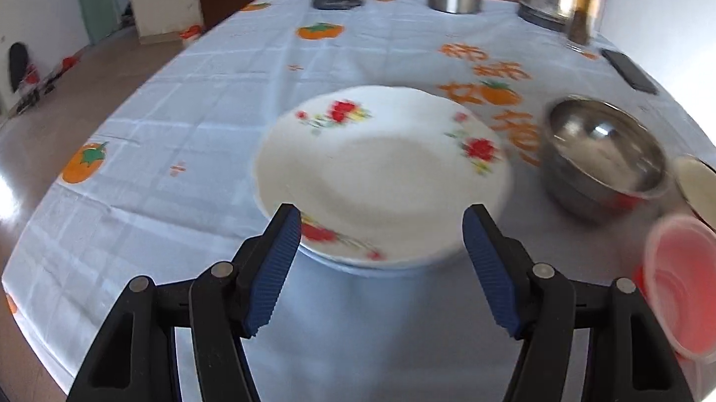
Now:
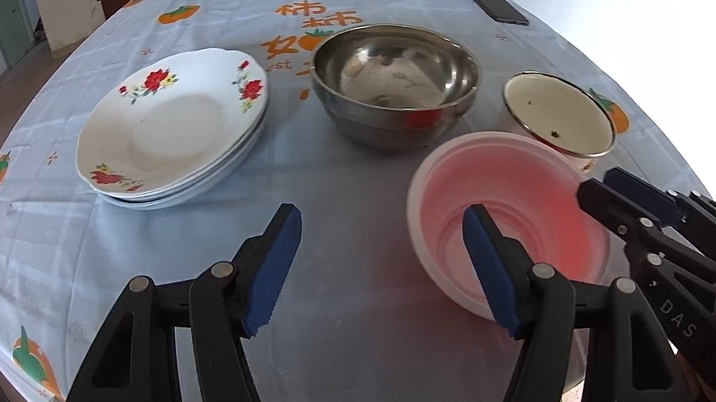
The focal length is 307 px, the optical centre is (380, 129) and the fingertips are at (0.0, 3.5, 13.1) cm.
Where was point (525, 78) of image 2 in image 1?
[685, 162]
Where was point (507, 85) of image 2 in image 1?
[679, 170]
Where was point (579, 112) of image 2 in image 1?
[715, 194]
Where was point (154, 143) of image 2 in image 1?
[356, 189]
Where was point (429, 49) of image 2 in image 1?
[625, 131]
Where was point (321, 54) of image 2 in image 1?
[550, 122]
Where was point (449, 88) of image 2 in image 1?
[646, 172]
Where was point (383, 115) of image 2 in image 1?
[607, 193]
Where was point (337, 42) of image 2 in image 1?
[556, 111]
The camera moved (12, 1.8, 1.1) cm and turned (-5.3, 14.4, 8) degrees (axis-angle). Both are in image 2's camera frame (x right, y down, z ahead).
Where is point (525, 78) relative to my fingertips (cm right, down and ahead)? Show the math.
In image 1: (685, 162)
Lens distortion: too large to triangulate
Depth ≈ 24.8 cm
Right of the camera ≈ 12.9 cm
Down from the camera ≈ -4.6 cm
From the fingertips = (right, down, depth) - fingertips = (12.9, -4.6, 24.8) - (0.0, 3.5, 13.1) = (12.9, -8.1, 11.7) cm
Between the fingers? no
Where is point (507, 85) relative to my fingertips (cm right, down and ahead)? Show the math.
In image 1: (679, 170)
Lens distortion: too large to triangulate
Depth ≈ 23.0 cm
Right of the camera ≈ 10.2 cm
Down from the camera ≈ -3.6 cm
From the fingertips = (right, down, depth) - fingertips = (10.2, -3.6, 23.0) - (0.0, 3.5, 13.1) = (10.2, -7.1, 9.9) cm
Between the fingers? no
